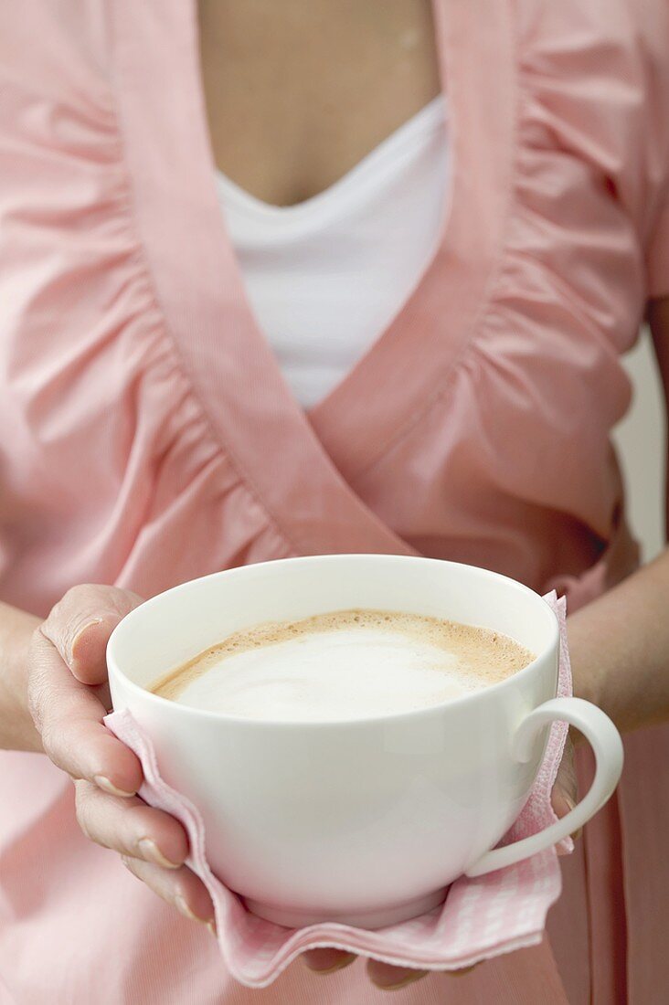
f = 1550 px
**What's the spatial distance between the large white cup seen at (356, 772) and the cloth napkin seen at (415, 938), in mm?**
62 millimeters

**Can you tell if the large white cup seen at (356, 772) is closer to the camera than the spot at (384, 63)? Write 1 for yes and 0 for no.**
1

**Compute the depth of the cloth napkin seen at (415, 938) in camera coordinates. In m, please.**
0.446 meters

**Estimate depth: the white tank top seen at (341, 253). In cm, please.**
70.6 centimeters

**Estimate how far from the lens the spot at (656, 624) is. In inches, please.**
26.7 inches

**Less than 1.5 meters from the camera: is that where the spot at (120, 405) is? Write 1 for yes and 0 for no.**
1

